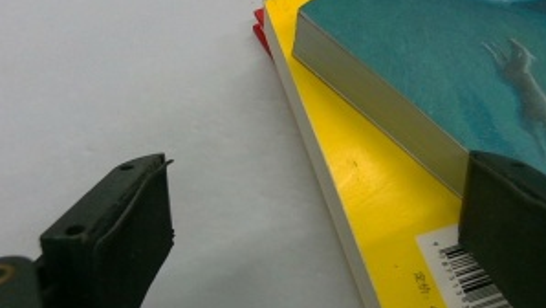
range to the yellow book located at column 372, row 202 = 10.8 centimetres
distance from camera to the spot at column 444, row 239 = 10.3 centimetres
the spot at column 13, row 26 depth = 18.2 centimetres
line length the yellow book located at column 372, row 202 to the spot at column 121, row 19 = 14.3 centimetres
